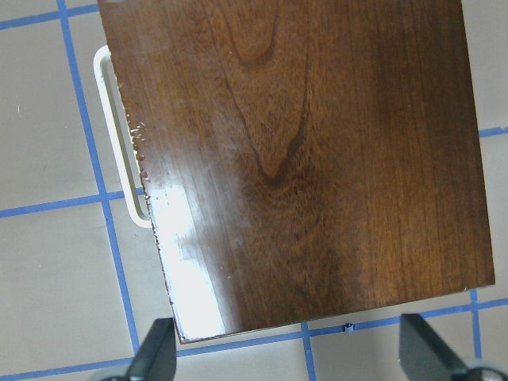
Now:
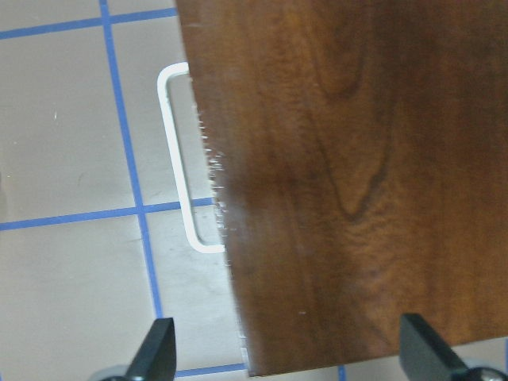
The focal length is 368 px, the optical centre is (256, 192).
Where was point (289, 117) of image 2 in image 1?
[206, 86]
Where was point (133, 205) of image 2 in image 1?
[97, 193]
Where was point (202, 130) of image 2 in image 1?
[123, 102]
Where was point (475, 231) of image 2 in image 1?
[397, 191]
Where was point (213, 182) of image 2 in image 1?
[136, 152]
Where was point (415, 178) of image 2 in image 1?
[333, 141]
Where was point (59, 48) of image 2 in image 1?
[20, 42]
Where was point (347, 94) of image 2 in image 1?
[261, 60]
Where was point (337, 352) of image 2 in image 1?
[268, 315]
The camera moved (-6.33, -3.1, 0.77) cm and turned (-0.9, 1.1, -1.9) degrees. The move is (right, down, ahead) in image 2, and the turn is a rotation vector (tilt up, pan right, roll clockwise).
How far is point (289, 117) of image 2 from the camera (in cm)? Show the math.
In image 1: (206, 86)
Lens distortion: small
Corrected for the turn = (206, 86) rotated by (0.9, -1.1, 1.9) degrees = (202, 78)
Shift in x = 202 - 289 = -87 px
Pixels from centre = 202 - 256 = -54 px
Depth = (focal length * move right - pixels from centre * move ahead) / shift = (368 * (-6.33) - (-54) * 0.77) / (-87) = (-2329.44 - (-41.58)) / (-87) = -2287.86 / (-87) = 26.3 cm
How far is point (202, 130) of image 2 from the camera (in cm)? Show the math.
In image 1: (123, 102)
Lens distortion: small
Corrected for the turn = (123, 102) rotated by (0.9, -1.1, 1.9) degrees = (118, 91)
Shift in x = 118 - 202 = -84 px
Pixels from centre = 118 - 256 = -138 px
Depth = (focal length * move right - pixels from centre * move ahead) / shift = (368 * (-6.33) - (-138) * 0.77) / (-84) = (-2329.44 - (-106.26)) / (-84) = -2223.18 / (-84) = 26.5 cm
